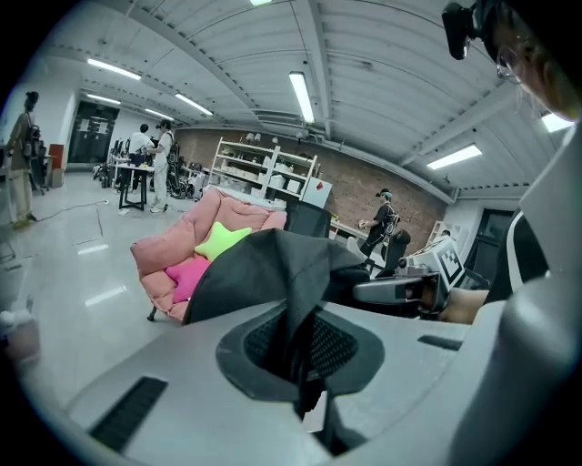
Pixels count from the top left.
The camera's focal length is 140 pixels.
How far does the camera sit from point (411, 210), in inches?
123.4in
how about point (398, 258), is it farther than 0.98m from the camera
yes
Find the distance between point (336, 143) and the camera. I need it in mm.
3058mm
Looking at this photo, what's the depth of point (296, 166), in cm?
353.0cm
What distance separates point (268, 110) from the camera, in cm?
267.3cm
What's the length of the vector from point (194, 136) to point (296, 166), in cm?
463.0cm
